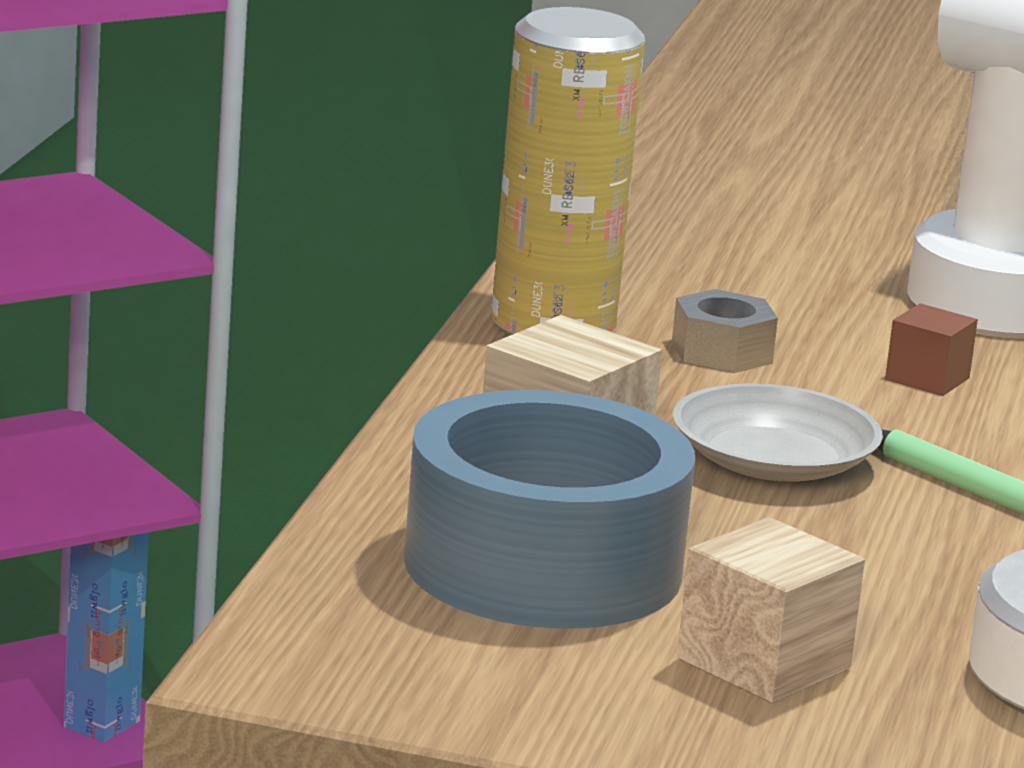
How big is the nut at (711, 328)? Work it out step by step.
Real span: about 4.3 cm
Endpoints: (673, 324), (775, 336)
Span in pixels = sqrt((775 - 673)^2 + (336 - 324)^2) = 103 px
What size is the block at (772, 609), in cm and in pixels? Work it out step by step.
Real span: about 6.0 cm
Endpoints: (683, 598), (856, 621)
Span in pixels = sqrt((856 - 683)^2 + (621 - 598)^2) = 175 px
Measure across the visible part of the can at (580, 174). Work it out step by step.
Real span: about 5.3 cm
Endpoints: (503, 168), (630, 179)
Span in pixels = sqrt((630 - 503)^2 + (179 - 168)^2) = 127 px
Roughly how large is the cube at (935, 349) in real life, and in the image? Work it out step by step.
Real span: about 3.6 cm
Endpoints: (889, 343), (972, 355)
Span in pixels = sqrt((972 - 889)^2 + (355 - 343)^2) = 84 px
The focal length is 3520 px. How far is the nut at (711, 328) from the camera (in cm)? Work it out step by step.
Depth = focal length * real span / span in pixels = 3520 * 4.3 / 103 = 147.0 cm
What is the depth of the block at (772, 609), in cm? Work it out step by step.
Depth = focal length * real span / span in pixels = 3520 * 6.0 / 175 = 120.7 cm
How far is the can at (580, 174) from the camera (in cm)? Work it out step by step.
Depth = focal length * real span / span in pixels = 3520 * 5.3 / 127 = 146.9 cm
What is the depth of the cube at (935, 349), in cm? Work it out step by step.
Depth = focal length * real span / span in pixels = 3520 * 3.6 / 84 = 150.9 cm
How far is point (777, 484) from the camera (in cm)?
134.8
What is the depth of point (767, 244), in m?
1.605
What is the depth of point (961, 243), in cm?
152.1
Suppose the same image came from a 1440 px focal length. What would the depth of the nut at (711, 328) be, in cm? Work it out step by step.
Depth = focal length * real span / span in pixels = 1440 * 4.3 / 103 = 60.1 cm
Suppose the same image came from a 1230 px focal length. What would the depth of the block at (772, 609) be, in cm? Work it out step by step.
Depth = focal length * real span / span in pixels = 1230 * 6.0 / 175 = 42.2 cm
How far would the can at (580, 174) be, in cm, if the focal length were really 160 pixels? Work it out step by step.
Depth = focal length * real span / span in pixels = 160 * 5.3 / 127 = 6.7 cm
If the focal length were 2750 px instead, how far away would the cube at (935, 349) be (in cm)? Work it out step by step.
Depth = focal length * real span / span in pixels = 2750 * 3.6 / 84 = 117.9 cm
